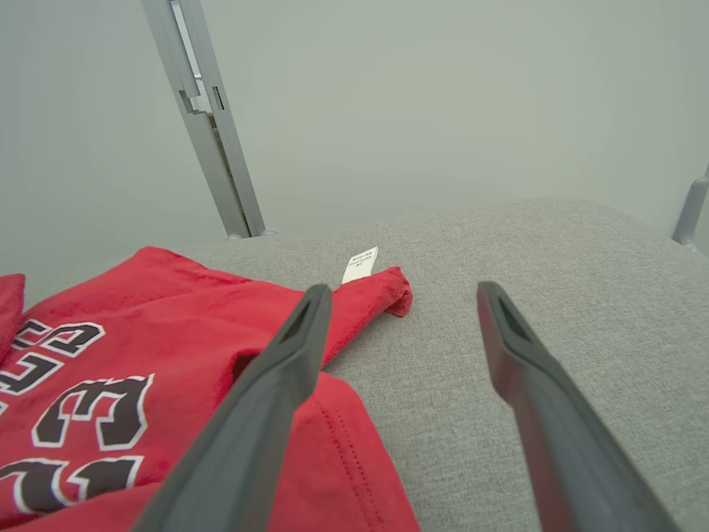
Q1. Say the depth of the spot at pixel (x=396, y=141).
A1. 659 mm

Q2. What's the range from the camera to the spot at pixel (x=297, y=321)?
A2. 92 mm

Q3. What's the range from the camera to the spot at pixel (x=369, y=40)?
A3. 575 mm

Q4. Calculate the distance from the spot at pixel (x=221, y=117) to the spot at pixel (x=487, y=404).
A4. 621 mm

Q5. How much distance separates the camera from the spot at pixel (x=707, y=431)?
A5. 166 mm

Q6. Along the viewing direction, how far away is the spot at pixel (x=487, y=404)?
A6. 197 mm

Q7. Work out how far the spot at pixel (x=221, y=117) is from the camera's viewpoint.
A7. 632 mm

